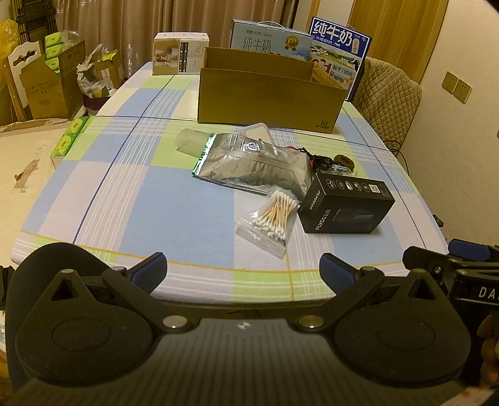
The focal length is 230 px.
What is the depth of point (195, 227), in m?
0.307
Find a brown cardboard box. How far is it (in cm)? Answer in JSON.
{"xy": [245, 88], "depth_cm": 43.9}
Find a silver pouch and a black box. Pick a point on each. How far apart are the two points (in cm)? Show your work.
Silver pouch: pixel (231, 160), depth ≈ 35.6 cm
Black box: pixel (336, 203), depth ≈ 28.7 cm
Difference across the image ≈ 15.5 cm
Depth difference = 35.6 − 28.7 = 6.9 cm
Distance = √(difference across the image² + depth difference²) = √(15.5² + 6.9²) = 17.0 cm
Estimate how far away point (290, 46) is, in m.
0.655
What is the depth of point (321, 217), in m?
0.304
